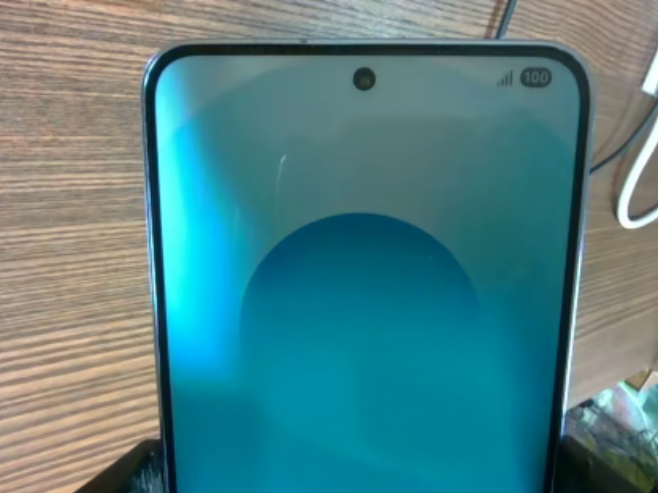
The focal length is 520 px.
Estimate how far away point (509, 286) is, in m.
0.083
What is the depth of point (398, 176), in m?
0.079
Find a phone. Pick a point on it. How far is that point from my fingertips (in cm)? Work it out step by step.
Where the fingertips would meet: at (353, 468), depth ≈ 9.5 cm
Phone: at (365, 167), depth ≈ 7.9 cm
Ahead = object depth − fingertip depth = 7.9 − 9.5 = -1.6 cm
Right of the fingertips ≈ 0.2 cm
Down from the fingertips ≈ -5.2 cm
Straight-line distance = √(ahead² + right² + down²) = √((-1.6)² + 0.2² + (-5.2)²) = 5.4 cm
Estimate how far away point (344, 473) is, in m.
0.090
